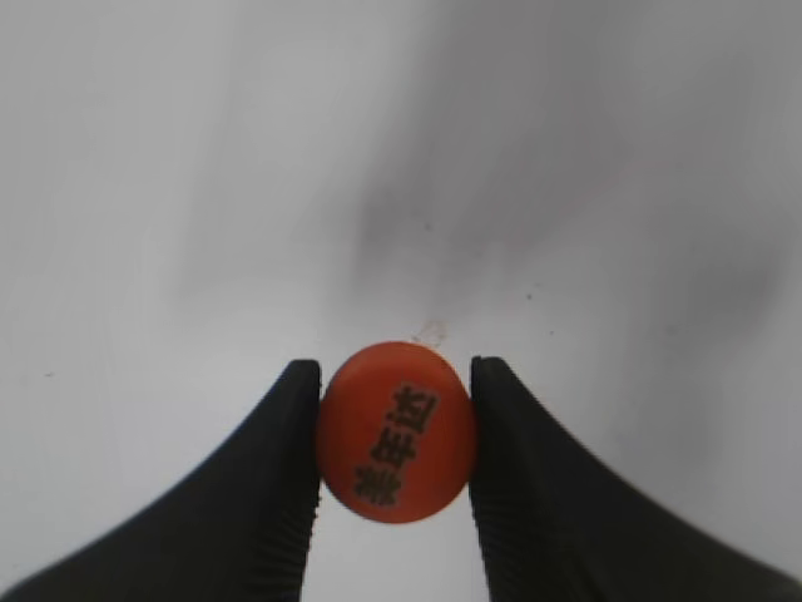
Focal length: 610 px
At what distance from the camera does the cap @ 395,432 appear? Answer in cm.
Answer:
It's about 9.9 cm away.
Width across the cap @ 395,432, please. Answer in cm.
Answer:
Best guess: 2.6 cm.
